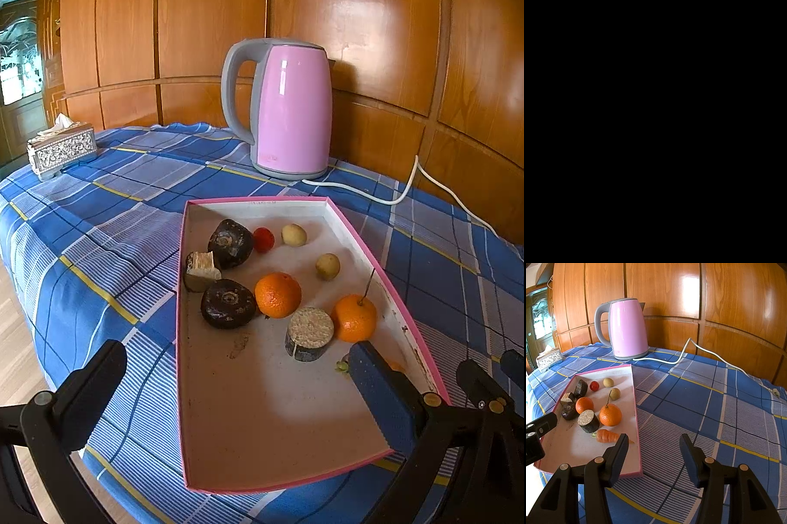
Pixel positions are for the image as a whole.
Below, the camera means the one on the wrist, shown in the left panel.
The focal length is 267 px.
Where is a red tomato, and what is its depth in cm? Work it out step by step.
Pixel: (264, 239)
Endpoints: (263, 227), (263, 253)
Size in the image = 253 - 227 = 26 px
Real size: about 2.8 cm
Depth = focal length * real size / size in the image = 267 * 2.8 / 26 = 28.8 cm
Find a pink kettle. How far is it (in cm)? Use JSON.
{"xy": [288, 108], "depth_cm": 36.0}
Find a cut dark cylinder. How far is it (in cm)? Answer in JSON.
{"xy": [309, 333], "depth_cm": 18.4}
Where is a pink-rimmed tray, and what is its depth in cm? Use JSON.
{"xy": [282, 433], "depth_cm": 15.2}
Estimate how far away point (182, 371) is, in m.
0.168
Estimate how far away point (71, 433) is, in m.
0.055
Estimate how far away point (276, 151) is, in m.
0.410
